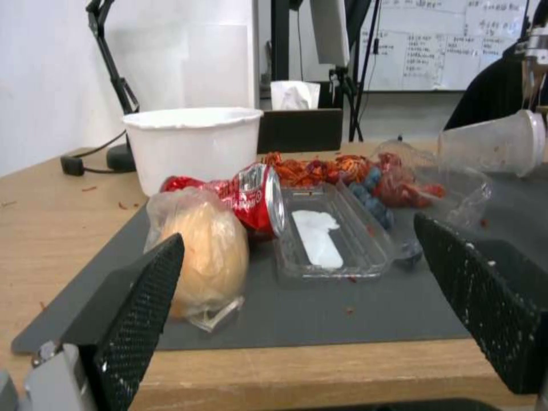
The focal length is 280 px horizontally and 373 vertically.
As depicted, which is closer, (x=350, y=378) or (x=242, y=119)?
(x=350, y=378)

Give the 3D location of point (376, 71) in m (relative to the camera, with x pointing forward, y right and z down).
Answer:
(2.481, 0.930, -0.936)

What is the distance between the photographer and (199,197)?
24.0cm

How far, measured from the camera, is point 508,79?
5.144 ft

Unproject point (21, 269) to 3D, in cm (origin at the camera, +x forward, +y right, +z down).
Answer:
(29.0, -25.9, 4.5)

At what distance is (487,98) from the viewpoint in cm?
163.8

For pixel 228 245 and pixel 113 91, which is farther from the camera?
pixel 113 91

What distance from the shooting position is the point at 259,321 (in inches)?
8.59

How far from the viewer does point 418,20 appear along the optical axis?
2386 millimetres

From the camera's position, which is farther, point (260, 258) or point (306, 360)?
point (260, 258)

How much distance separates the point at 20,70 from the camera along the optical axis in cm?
73.2

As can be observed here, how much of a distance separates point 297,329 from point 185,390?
0.272 feet

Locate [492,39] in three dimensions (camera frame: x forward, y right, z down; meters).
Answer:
(2.469, 1.965, -1.151)

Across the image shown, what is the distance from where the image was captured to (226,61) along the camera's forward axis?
697 mm

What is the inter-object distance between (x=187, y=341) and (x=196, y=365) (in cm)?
2.1

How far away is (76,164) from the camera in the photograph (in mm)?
556

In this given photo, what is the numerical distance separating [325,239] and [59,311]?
10.05 inches

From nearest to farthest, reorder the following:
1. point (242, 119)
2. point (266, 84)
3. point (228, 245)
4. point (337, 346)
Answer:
1. point (337, 346)
2. point (228, 245)
3. point (242, 119)
4. point (266, 84)

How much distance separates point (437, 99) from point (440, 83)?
23.4 cm

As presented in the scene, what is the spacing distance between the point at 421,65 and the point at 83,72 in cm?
262.8

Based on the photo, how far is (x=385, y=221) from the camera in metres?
0.325

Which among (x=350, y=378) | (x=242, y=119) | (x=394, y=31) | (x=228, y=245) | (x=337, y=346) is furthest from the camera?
(x=394, y=31)

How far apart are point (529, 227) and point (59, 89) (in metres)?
1.013
